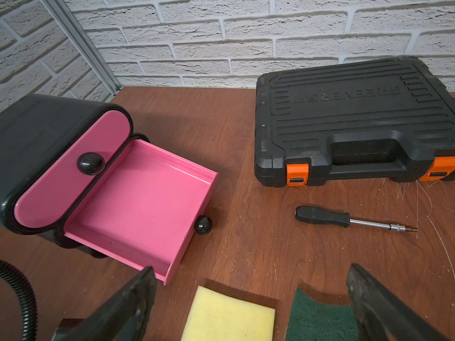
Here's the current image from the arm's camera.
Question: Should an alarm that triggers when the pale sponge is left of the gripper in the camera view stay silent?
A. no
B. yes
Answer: A

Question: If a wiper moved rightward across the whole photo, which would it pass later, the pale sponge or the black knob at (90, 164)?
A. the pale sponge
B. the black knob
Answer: A

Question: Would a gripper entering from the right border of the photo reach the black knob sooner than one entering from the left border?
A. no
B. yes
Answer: A

